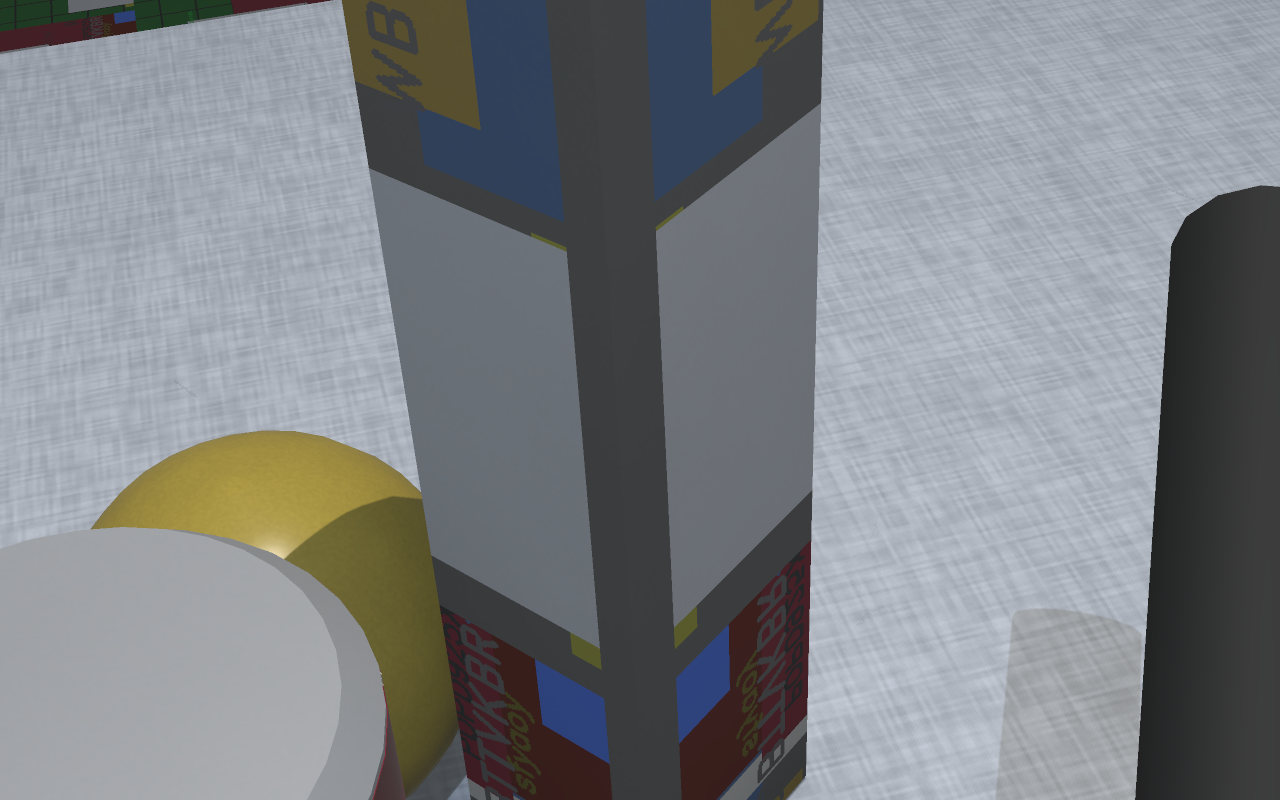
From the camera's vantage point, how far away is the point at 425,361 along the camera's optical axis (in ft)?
0.819

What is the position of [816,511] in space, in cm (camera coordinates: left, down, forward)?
(-3.7, 2.3, 38.3)

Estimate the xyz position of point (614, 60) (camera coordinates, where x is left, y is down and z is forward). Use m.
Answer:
(0.003, -0.037, 0.200)

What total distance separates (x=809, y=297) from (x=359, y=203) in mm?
243

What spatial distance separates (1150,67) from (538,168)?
34.6cm

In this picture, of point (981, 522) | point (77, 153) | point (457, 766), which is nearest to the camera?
point (457, 766)

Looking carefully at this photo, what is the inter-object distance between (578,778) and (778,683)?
1.51 inches

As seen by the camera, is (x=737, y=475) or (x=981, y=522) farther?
(x=981, y=522)

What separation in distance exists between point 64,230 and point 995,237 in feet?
0.777

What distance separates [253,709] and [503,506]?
75 mm

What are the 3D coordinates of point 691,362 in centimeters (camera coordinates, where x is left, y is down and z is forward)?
(-0.7, -0.5, 23.9)

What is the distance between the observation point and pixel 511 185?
8.55 inches

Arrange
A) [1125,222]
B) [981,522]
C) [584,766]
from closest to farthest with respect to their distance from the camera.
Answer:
[584,766] → [981,522] → [1125,222]

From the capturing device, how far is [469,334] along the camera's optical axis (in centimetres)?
23.9

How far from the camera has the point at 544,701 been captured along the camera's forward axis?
0.280 metres

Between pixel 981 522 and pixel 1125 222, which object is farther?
pixel 1125 222

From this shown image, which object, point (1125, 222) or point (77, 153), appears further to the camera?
point (77, 153)

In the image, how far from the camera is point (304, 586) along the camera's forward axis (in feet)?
0.661

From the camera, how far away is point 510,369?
0.238 meters

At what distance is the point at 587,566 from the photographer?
0.252 m

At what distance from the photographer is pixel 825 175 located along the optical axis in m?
0.480

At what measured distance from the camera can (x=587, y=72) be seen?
0.199 meters
